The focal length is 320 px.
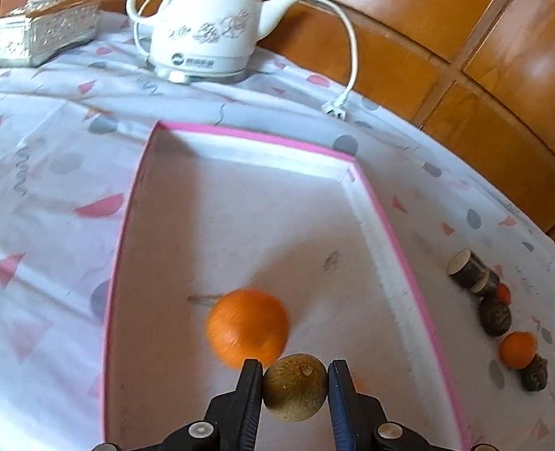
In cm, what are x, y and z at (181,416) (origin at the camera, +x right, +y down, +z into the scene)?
(-4.8, 8.9, 12.9)

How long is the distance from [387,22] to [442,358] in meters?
0.484

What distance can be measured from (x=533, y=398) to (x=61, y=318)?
418 millimetres

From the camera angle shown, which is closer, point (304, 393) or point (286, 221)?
point (304, 393)

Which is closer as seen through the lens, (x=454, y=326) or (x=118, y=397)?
(x=118, y=397)

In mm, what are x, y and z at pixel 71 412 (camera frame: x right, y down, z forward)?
(-103, 84, 112)

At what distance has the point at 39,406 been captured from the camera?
0.349 feet

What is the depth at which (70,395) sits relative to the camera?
117mm

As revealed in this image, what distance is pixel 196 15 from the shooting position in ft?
1.091

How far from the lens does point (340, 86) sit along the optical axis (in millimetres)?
489

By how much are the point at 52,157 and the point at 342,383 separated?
282mm

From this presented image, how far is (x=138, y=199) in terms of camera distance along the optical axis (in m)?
0.200

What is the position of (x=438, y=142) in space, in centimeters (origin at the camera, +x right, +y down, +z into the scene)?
(28.0, -15.9, 50.8)

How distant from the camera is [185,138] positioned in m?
0.261

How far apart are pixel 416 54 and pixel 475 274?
1.211 feet

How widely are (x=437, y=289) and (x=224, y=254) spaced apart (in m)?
0.197

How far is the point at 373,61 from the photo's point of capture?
46.4 cm

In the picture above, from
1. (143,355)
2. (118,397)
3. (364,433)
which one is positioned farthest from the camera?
(143,355)

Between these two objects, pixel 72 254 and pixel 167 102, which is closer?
pixel 72 254

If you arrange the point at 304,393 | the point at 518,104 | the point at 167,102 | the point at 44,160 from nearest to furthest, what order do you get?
the point at 304,393 → the point at 44,160 → the point at 167,102 → the point at 518,104

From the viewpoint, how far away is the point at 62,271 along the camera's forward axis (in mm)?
161

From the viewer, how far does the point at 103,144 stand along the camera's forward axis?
10.05 inches

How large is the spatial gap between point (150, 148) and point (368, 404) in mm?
228
